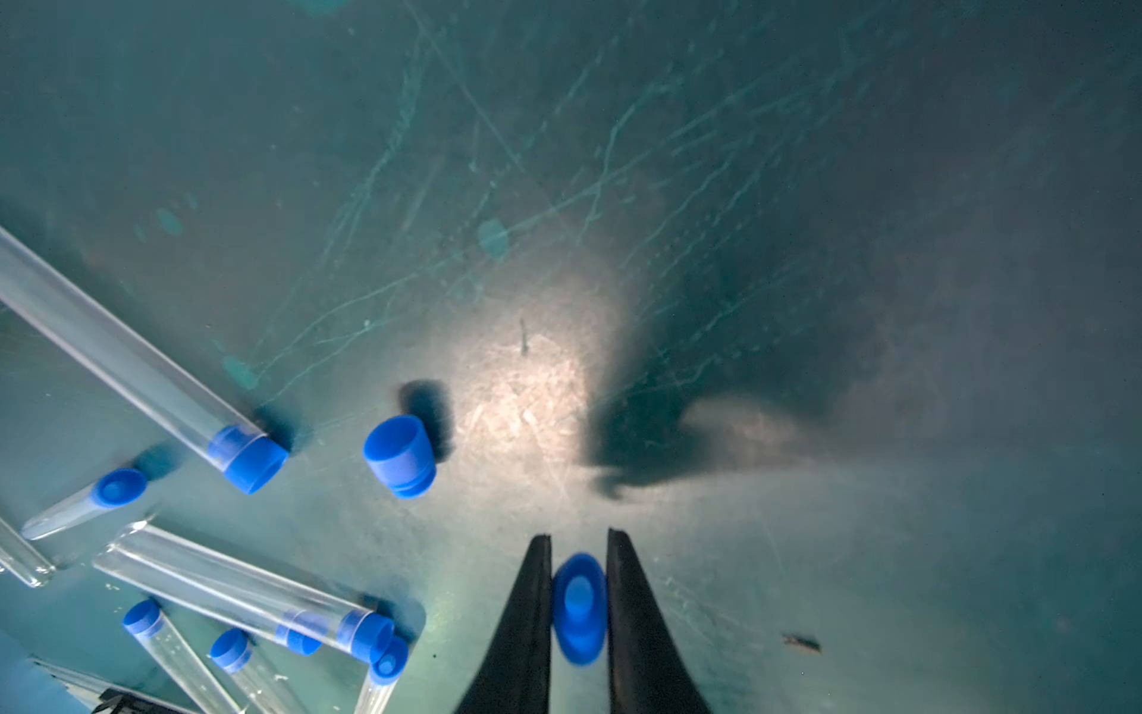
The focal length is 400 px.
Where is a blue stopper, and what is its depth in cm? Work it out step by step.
Location: (398, 447)
Opposite edges: (386, 421), (414, 497)
Span in pixels = sqrt((414 - 386)^2 + (497 - 421)^2) = 81 px
Actual span: about 2.2 cm
Distance = focal length * actual span / span in pixels = 400 * 2.2 / 81 = 10.9 cm
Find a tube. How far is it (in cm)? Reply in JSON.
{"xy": [97, 340], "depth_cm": 13.3}
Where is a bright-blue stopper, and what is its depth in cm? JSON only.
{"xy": [121, 487], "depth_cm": 18.0}
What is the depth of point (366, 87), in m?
0.08
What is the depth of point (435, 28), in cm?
7.1
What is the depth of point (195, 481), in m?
0.17
